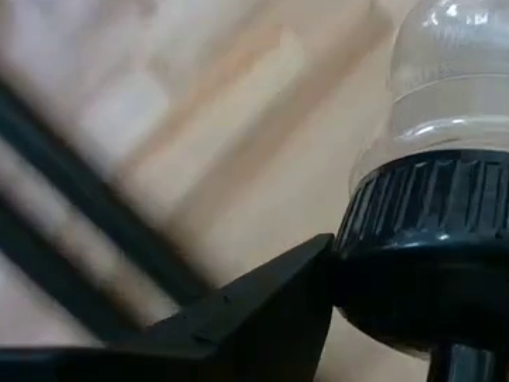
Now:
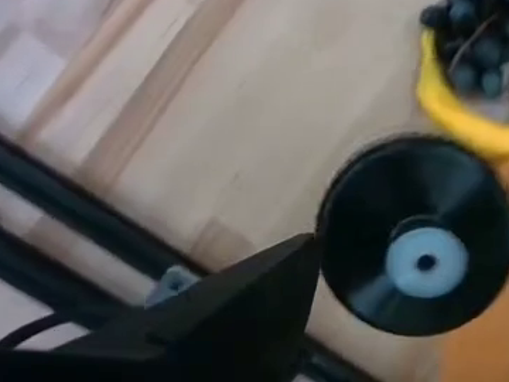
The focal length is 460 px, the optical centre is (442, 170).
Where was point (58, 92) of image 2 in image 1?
[160, 130]
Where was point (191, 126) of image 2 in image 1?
[286, 185]
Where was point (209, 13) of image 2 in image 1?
[326, 66]
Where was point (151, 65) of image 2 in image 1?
[257, 114]
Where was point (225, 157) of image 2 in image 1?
[316, 223]
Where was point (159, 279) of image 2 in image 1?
hidden
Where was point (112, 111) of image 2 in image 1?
[209, 156]
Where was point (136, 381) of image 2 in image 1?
on the gripper
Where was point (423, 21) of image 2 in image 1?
out of view
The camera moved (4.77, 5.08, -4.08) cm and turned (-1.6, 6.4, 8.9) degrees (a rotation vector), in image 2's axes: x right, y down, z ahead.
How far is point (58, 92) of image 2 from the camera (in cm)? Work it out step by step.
Match in image 1: (160, 130)
Lens distortion: too large to triangulate
Depth ≈ 31.1 cm
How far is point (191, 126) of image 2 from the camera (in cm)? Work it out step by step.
Match in image 1: (286, 185)
Lens distortion: small
Corrected for the turn = (286, 185) rotated by (1.6, -6.4, -8.9) degrees = (230, 202)
Shift in y = 202 - 126 = 76 px
Pixels from centre = 202 - 170 = 32 px
Depth = (focal length × move down - pixels from centre × move ahead) / shift = (460 × 5.08 - 32 × (-4.08)) / 76 = (2336.8 - (-130.56)) / 76 = 2467.36 / 76 = 32.5 cm
